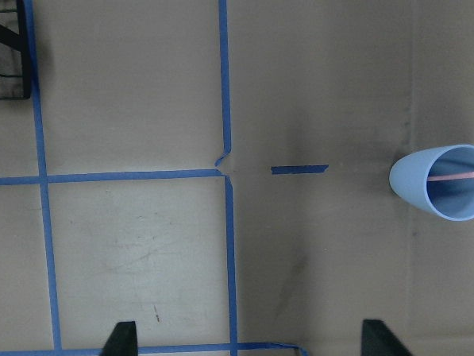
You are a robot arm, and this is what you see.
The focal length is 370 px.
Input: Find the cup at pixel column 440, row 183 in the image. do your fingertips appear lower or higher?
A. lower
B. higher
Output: A.
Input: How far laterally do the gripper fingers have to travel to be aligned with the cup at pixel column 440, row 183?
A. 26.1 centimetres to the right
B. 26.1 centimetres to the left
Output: A.
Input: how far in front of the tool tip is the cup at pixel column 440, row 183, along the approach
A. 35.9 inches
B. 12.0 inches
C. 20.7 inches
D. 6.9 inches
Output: B.
